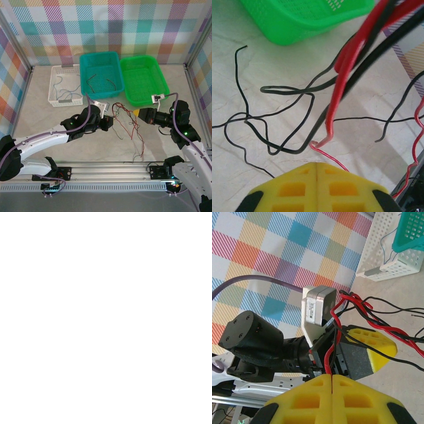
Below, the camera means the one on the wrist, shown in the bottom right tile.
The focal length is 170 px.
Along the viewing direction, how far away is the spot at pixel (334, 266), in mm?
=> 826 mm.
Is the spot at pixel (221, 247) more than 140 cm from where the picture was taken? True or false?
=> False.
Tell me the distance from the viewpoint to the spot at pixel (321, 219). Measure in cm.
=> 78.2 cm.
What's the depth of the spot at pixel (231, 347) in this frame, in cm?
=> 21.8 cm.
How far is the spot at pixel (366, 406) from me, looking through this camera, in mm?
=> 71 mm.
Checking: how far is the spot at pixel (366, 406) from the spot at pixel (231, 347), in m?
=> 0.193 m.
